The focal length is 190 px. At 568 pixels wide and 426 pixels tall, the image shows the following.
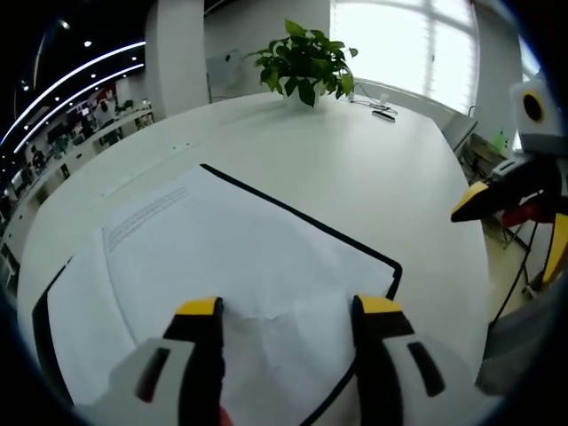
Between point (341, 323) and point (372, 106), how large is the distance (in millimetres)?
1140

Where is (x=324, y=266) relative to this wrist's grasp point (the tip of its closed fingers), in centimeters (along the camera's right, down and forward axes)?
(2.6, -1.7, 2.3)

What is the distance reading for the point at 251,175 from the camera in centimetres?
25.9

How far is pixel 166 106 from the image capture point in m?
1.808

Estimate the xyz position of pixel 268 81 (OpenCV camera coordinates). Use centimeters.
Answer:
(-6.9, -50.8, 58.9)

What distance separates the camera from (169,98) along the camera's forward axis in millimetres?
1792

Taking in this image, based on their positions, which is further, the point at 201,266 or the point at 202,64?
the point at 202,64

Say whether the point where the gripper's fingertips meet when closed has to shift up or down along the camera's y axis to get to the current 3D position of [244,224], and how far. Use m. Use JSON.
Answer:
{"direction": "up", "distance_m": 0.047}

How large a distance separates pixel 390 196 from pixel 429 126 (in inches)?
37.12

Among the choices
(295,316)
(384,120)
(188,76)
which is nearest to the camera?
(295,316)

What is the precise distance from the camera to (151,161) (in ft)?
1.065

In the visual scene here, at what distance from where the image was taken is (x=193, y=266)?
137 mm

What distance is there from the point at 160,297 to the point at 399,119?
1003 millimetres

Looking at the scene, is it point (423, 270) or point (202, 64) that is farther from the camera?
point (202, 64)

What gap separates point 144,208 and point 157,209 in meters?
0.028

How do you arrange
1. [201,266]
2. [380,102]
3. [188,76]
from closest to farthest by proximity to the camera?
[201,266]
[380,102]
[188,76]

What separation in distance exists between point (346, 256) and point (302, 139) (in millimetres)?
290

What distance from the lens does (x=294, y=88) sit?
0.533 metres

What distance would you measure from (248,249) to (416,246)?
17.2cm

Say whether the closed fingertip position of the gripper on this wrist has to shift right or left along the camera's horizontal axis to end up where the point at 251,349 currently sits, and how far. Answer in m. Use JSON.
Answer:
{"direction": "left", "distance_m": 0.025}

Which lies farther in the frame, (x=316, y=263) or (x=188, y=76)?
(x=188, y=76)

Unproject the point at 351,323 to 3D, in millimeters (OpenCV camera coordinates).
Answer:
(43, 73, 103)

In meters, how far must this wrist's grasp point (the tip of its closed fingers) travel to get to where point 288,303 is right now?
0.004

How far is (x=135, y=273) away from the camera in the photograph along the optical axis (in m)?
0.125

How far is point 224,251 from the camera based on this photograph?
0.150 metres

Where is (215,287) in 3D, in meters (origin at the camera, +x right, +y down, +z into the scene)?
(-0.053, 0.055, 0.125)

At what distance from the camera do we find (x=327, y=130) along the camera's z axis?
0.428m
